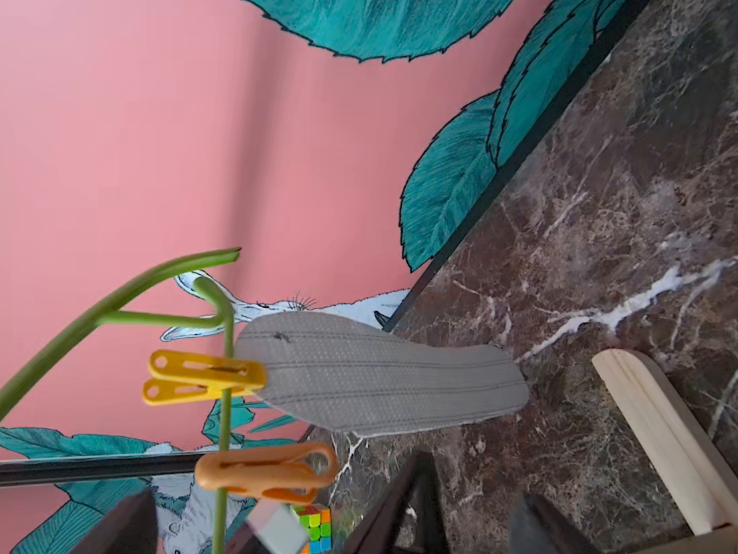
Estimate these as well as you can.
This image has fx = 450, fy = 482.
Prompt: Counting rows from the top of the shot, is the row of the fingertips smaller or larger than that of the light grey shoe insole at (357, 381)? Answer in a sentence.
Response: The row number is larger for the fingertips.

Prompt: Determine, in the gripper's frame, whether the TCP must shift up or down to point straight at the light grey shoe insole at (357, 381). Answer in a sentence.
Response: To aim directly at the light grey shoe insole at (357, 381), the end effector must shift, in its own frame, down.

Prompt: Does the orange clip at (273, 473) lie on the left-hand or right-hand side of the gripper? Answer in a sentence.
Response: Aligning the TCP with the orange clip at (273, 473) requires a shift to the left.

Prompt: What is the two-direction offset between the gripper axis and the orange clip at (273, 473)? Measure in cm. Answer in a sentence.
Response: Aligning the claw with the orange clip at (273, 473) in the gripper's own frame takes 2.5 cm to the left and 7.8 cm down.

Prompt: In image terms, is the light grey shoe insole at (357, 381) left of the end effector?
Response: nope

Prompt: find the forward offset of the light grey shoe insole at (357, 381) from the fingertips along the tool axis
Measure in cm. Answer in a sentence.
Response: In the gripper's forward direction, the gap from the tips to the light grey shoe insole at (357, 381) measures 13.9 cm.

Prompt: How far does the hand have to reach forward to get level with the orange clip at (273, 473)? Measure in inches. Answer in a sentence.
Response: Depth-wise, along the approach, the orange clip at (273, 473) lies in front of the fingers by 2.9 in.

